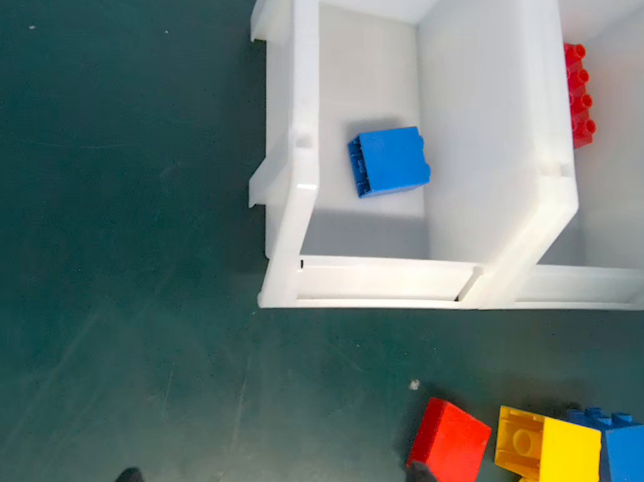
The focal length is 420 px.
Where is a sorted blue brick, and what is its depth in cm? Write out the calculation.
Location: (388, 160)
Opposite edges: (352, 167), (423, 154)
Size in the image = sqrt((423 - 352)^2 + (167 - 154)^2) = 72 px
True size: about 4.1 cm
Depth = focal length * true size / size in the image = 420 * 4.1 / 72 = 23.9 cm
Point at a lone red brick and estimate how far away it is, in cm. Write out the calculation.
Location: (450, 446)
Opposite edges: (415, 437), (482, 459)
Size in the image = sqrt((482 - 415)^2 + (459 - 437)^2) = 71 px
True size: about 3.7 cm
Depth = focal length * true size / size in the image = 420 * 3.7 / 71 = 21.9 cm
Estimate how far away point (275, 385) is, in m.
0.217
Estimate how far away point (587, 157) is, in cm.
27.8
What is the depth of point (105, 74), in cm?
21.6
